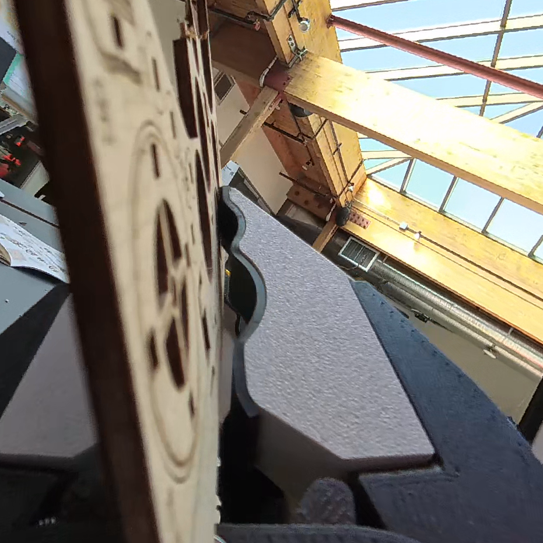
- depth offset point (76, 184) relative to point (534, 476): -3.6 cm
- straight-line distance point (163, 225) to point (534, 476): 5.9 cm
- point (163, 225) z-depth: 5.0 cm
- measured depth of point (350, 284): 9.8 cm
